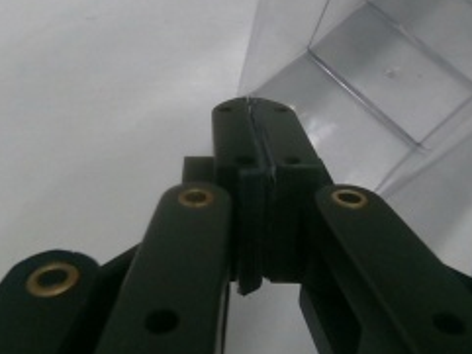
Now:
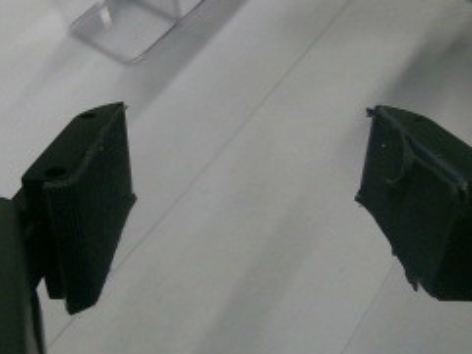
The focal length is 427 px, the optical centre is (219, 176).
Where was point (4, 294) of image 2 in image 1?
on the gripper
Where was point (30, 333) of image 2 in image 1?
on the gripper
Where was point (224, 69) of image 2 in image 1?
out of view
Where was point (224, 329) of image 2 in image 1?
out of view
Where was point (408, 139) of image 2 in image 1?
on the gripper
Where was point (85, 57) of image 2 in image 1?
hidden
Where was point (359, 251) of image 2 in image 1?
out of view
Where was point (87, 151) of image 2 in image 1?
on the gripper
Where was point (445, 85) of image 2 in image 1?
out of view
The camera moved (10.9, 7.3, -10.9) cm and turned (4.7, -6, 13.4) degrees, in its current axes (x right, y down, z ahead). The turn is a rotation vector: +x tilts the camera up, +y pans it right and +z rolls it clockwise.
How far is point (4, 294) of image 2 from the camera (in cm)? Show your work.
Match in image 1: it moves with the camera, so can't triangulate
Estimated depth ≈ 5.9 cm
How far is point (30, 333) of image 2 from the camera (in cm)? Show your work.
Match in image 1: it moves with the camera, so can't triangulate
Estimated depth ≈ 5.6 cm
